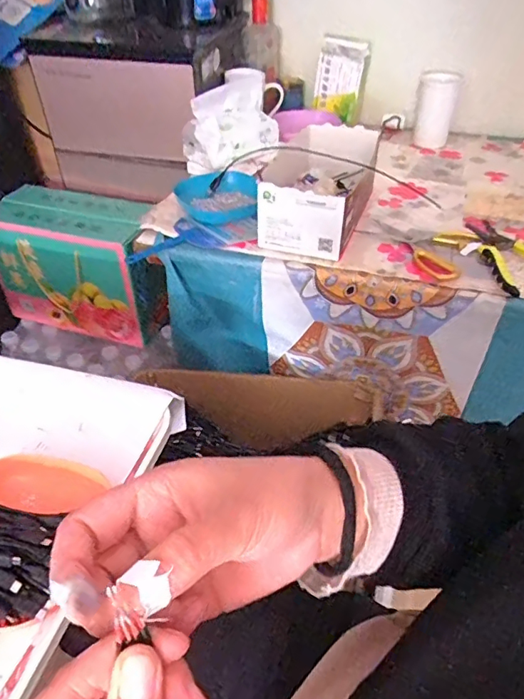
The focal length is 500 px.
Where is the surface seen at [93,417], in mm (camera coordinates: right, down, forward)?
(-173, 70, 515)

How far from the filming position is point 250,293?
2.428ft

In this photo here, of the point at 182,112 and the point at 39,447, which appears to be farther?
the point at 182,112

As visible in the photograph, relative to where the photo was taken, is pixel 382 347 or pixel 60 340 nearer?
pixel 382 347

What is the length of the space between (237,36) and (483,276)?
674 millimetres

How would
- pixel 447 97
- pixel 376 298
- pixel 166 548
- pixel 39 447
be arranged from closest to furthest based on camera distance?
pixel 166 548, pixel 39 447, pixel 376 298, pixel 447 97

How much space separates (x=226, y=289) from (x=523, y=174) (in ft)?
1.901

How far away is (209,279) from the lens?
75.0cm

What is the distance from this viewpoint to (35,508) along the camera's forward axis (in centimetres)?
42.7

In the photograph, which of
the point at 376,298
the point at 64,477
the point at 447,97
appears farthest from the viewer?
the point at 447,97

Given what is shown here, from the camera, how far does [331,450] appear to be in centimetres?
27.8

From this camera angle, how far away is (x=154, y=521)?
0.748 ft

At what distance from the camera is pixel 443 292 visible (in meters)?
0.650

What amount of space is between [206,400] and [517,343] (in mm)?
493

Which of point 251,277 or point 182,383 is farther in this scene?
point 182,383

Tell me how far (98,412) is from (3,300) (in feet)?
2.126

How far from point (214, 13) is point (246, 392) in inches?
25.68

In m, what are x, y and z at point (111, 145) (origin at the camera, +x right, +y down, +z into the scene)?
(-0.277, -0.374, 0.938)

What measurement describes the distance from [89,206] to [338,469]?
85.8 cm

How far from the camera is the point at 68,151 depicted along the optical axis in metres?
0.975

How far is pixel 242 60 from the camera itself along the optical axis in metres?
0.997

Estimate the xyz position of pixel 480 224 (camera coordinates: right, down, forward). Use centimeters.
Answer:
(32.3, -18.5, 74.7)

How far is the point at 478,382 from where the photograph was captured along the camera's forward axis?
0.748 meters
